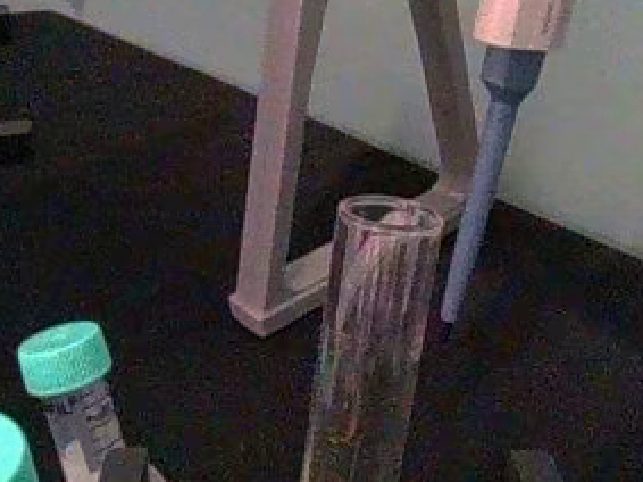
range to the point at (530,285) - 17.2 inches
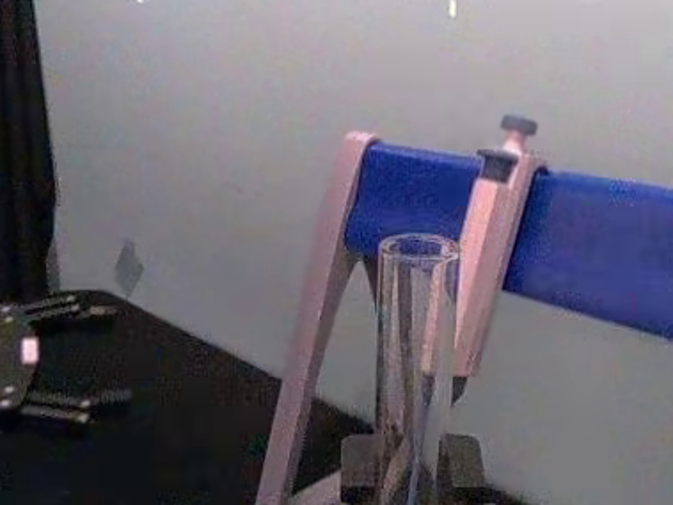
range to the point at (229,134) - 28.1 inches
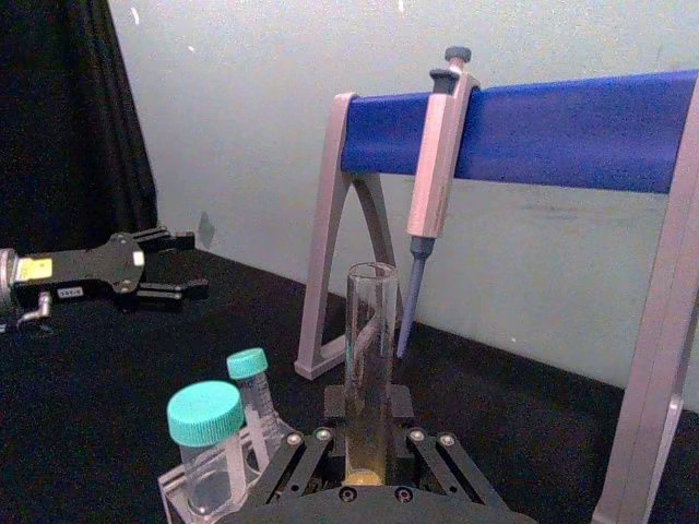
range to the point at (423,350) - 18.6 inches
